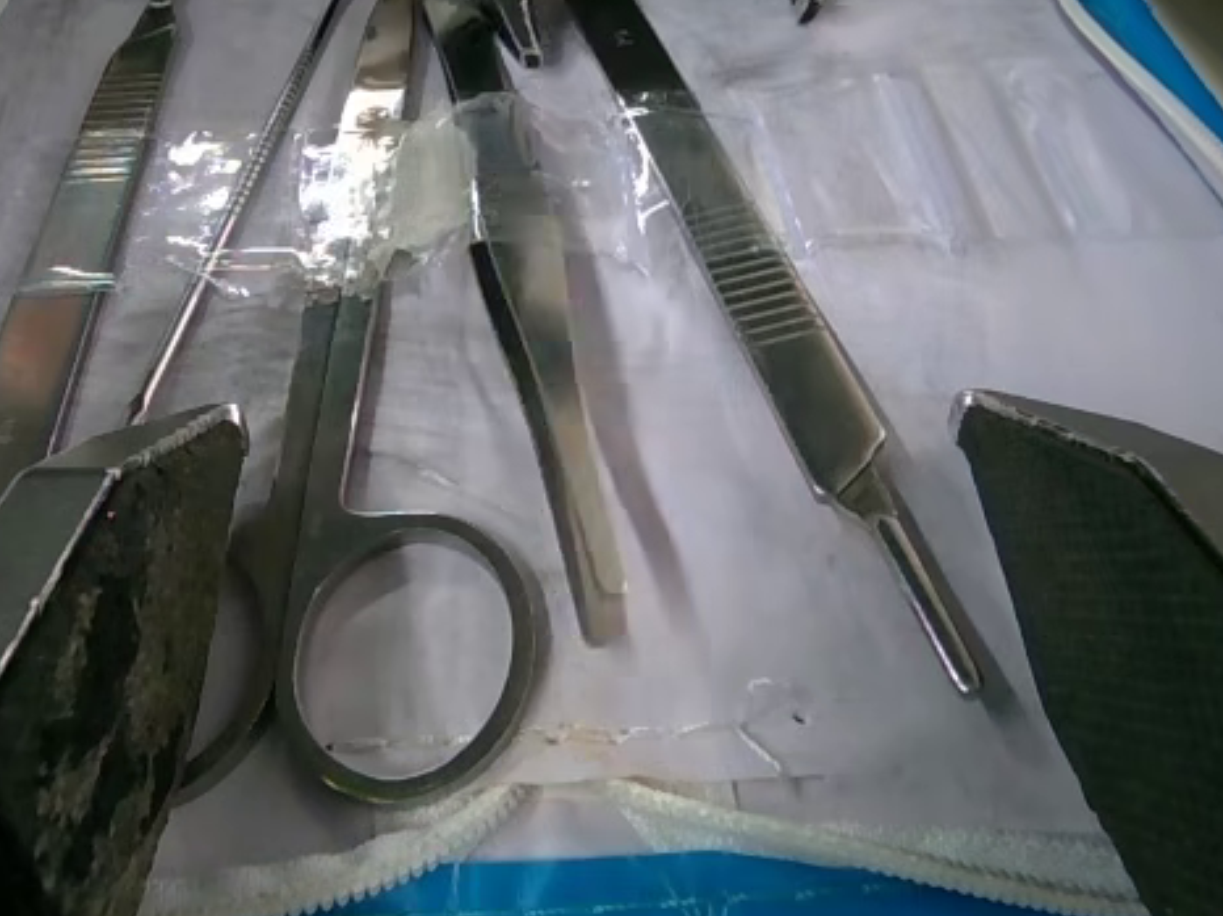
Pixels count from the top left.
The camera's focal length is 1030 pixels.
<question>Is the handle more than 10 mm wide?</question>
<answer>Yes</answer>
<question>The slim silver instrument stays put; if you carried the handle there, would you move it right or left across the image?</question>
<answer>right</answer>
